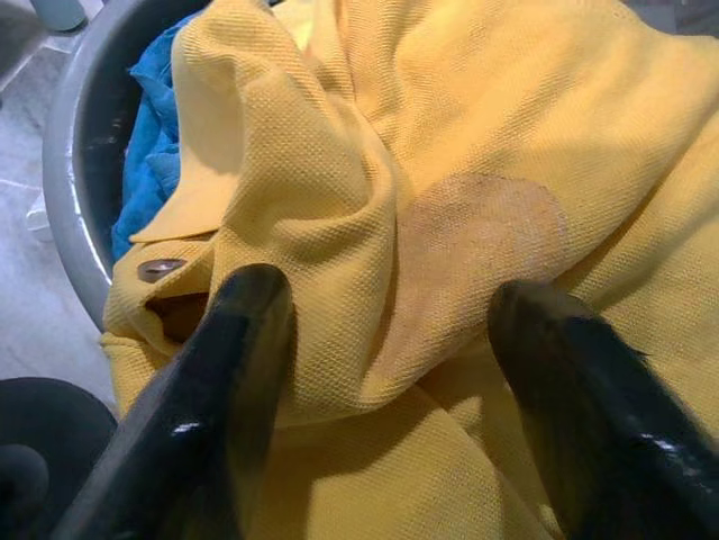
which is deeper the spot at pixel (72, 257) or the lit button The camera can't see the lit button from here.
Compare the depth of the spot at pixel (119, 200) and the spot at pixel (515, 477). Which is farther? the spot at pixel (119, 200)
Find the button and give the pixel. (161, 269)
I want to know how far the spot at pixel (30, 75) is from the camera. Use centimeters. 88.0 centimetres
